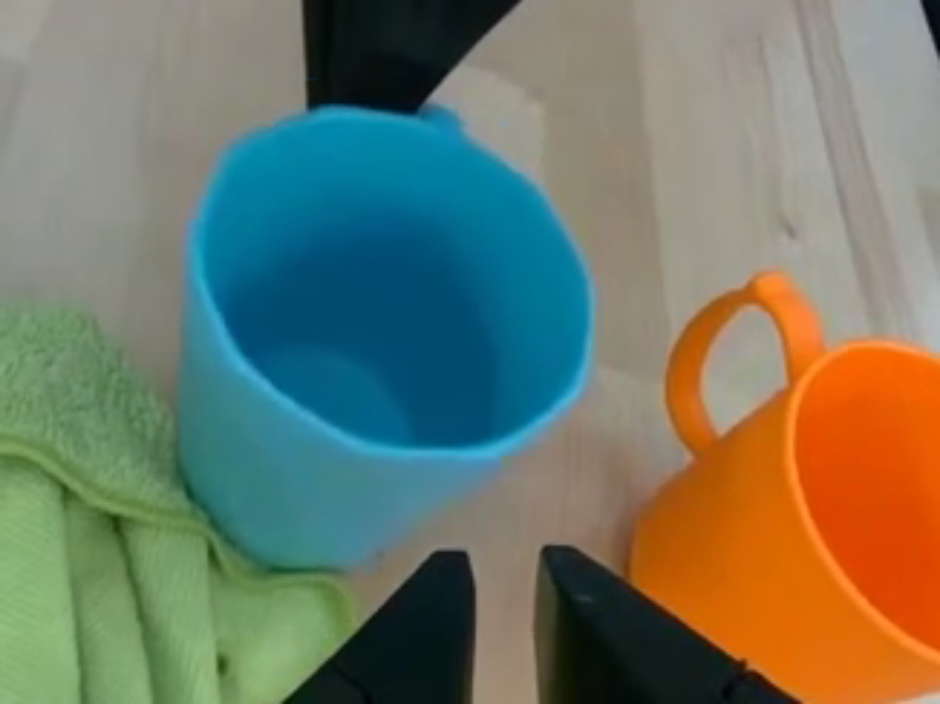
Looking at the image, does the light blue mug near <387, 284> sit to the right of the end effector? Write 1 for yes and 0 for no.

0

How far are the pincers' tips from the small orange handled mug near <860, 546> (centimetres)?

Approximately 21.0 centimetres

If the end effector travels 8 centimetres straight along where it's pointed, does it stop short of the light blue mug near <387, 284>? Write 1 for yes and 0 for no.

1

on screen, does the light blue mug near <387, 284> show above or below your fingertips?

Above

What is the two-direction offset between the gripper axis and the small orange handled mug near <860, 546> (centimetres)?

Right 12.2 centimetres; down 7.4 centimetres

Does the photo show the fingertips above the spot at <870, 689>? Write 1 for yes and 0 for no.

1

